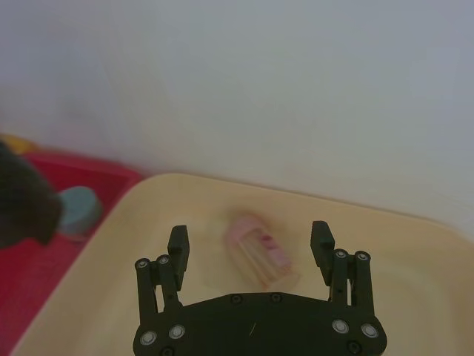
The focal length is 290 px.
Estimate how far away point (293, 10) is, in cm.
18.2
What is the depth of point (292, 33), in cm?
19.3
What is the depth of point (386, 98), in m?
0.199
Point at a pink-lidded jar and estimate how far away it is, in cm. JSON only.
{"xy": [257, 254], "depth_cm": 28.9}
